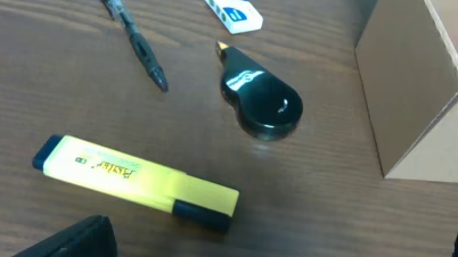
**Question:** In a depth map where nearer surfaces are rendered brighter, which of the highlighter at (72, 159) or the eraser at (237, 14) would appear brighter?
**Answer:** The highlighter.

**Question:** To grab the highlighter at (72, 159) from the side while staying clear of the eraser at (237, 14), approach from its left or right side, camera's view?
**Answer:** Left.

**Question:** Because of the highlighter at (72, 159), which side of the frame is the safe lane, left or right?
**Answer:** Right.

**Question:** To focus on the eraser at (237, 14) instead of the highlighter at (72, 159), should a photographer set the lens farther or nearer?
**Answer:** Farther.

